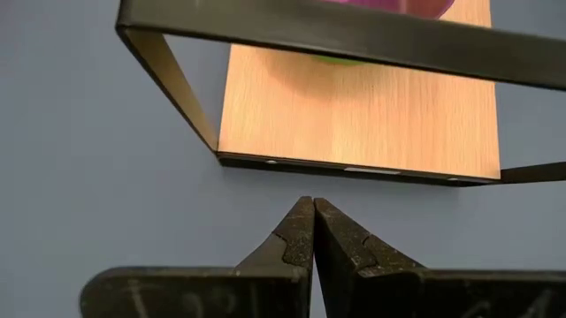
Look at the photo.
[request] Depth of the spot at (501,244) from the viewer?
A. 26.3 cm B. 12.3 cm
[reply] A. 26.3 cm
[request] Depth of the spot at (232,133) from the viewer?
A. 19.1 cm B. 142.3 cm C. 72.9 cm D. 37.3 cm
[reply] A. 19.1 cm
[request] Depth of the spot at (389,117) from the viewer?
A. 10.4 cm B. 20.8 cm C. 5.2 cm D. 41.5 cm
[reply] B. 20.8 cm
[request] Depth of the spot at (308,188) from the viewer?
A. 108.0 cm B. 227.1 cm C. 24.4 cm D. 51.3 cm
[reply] C. 24.4 cm
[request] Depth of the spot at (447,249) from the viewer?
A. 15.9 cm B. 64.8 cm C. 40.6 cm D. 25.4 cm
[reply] D. 25.4 cm
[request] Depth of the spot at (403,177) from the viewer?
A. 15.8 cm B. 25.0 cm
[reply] B. 25.0 cm
